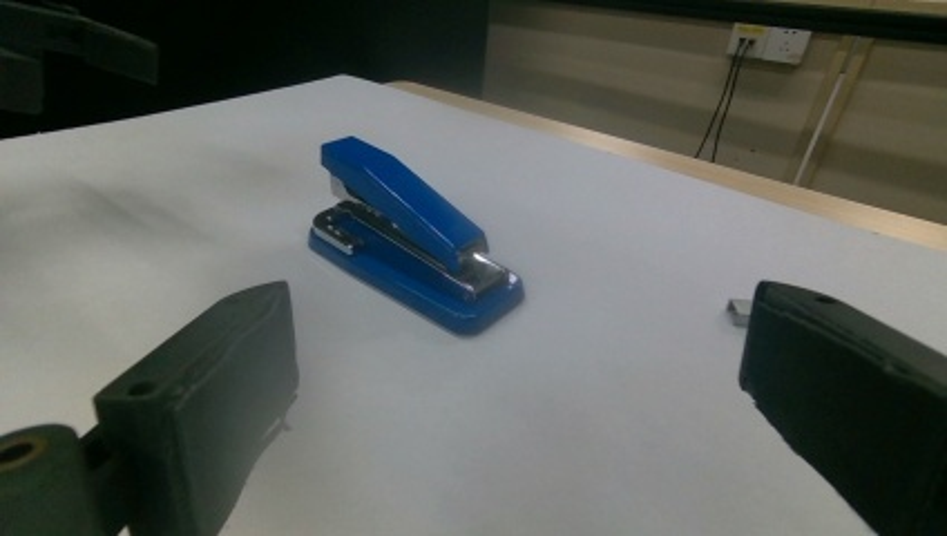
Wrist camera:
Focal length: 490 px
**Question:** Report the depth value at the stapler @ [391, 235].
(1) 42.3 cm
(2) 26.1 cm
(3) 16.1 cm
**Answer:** (2)

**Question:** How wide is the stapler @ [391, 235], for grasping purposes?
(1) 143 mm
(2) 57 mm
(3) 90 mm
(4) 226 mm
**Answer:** (2)

